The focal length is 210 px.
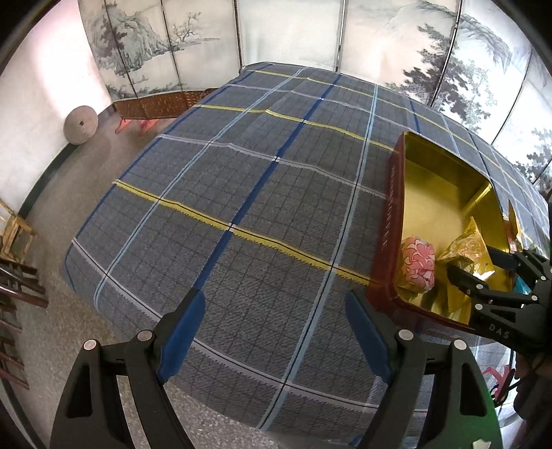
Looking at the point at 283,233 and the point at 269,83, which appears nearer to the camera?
the point at 283,233

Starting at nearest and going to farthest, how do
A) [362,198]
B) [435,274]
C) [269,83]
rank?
1. [435,274]
2. [362,198]
3. [269,83]

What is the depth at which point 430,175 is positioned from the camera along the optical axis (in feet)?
0.803

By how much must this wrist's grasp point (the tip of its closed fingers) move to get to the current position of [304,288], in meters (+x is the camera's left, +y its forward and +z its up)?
(-0.025, 0.044, -0.010)

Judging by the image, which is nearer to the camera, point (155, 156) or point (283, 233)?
point (283, 233)

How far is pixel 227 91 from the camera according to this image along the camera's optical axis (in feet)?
1.213

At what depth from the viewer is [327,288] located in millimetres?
174

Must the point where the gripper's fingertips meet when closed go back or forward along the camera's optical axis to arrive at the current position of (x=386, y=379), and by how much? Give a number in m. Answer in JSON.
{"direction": "back", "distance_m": 0.075}

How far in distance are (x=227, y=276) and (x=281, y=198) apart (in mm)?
98

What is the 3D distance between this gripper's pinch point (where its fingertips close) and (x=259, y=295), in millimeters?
45

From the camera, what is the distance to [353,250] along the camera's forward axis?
0.628 feet

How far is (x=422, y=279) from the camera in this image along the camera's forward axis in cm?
15.0

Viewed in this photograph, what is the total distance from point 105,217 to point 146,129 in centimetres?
181.2

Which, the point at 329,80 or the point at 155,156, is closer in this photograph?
the point at 155,156

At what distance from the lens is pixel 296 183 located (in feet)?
0.758

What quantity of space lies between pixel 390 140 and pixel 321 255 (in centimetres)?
24.5

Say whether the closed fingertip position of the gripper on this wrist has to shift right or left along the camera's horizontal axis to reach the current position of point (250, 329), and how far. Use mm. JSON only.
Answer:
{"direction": "left", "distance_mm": 19}

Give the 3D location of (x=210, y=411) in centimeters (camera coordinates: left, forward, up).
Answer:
(5.2, 12.0, -14.1)

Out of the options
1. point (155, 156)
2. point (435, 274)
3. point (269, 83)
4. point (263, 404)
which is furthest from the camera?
point (269, 83)

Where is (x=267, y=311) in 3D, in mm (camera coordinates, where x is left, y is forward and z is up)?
(6, 165, -62)

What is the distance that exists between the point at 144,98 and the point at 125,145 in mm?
447

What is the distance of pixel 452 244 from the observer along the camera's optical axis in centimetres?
15.7

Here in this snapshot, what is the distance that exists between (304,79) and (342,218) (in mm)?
401

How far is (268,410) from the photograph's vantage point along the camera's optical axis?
0.404 feet

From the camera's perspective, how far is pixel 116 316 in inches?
6.09

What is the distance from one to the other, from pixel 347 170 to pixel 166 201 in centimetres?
22.2

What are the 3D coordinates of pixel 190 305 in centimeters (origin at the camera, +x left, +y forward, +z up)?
(4.0, 9.1, -3.3)
